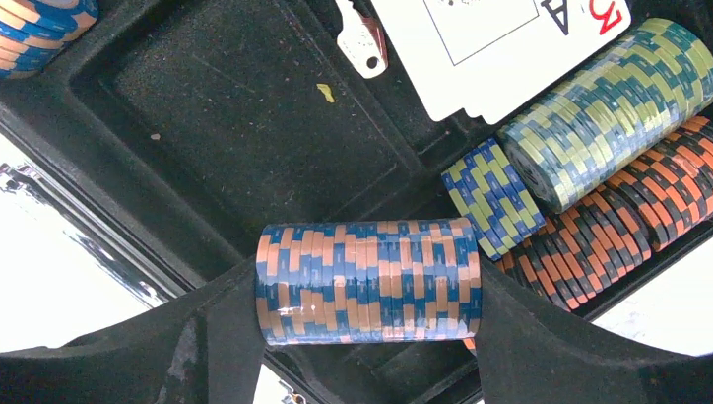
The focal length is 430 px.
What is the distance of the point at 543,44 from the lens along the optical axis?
145 mm

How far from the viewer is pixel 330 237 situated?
0.133 m

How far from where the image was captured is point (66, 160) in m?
0.128

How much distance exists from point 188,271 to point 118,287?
0.212 ft

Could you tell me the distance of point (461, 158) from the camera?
6.24 inches

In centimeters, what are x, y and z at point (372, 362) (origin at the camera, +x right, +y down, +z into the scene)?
(0.8, 7.7, 20.4)

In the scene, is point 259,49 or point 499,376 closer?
point 499,376

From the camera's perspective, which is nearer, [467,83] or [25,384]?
[25,384]

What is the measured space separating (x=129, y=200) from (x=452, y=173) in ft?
0.353

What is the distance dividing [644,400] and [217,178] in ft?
0.502

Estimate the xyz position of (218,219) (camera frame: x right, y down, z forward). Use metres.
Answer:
(-0.051, 0.007, 0.164)

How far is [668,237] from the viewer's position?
15.7 cm

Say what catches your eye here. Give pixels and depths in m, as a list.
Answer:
- small key (358, 35): 0.155 m

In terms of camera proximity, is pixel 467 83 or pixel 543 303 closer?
pixel 543 303

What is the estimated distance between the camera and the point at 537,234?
16.6 centimetres

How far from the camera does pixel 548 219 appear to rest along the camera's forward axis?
0.548 ft

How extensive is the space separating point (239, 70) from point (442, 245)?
9.5 cm

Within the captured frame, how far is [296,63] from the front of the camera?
158 millimetres
